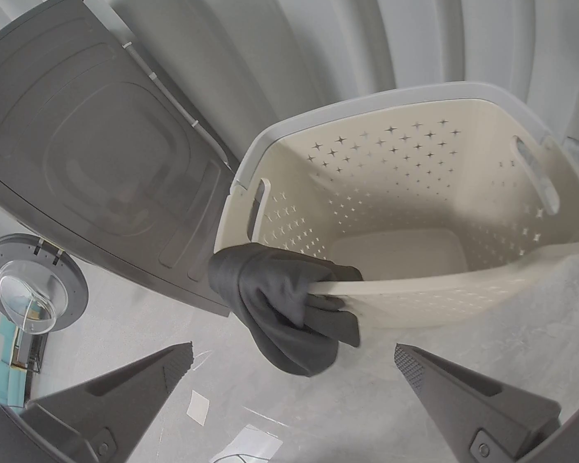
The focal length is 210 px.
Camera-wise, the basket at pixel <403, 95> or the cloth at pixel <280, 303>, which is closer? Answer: The cloth is in front.
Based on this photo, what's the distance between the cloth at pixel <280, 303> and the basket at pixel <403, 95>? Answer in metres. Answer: Around 0.306 m, point to point.
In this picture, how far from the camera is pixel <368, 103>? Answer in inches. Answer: 10.5 in from the camera.
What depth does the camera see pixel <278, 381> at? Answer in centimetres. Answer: Roughly 43.8 cm.
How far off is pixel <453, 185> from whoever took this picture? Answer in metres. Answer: Somewhere near 0.338 m.
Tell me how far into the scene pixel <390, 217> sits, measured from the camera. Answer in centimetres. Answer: 46.7 cm from the camera.
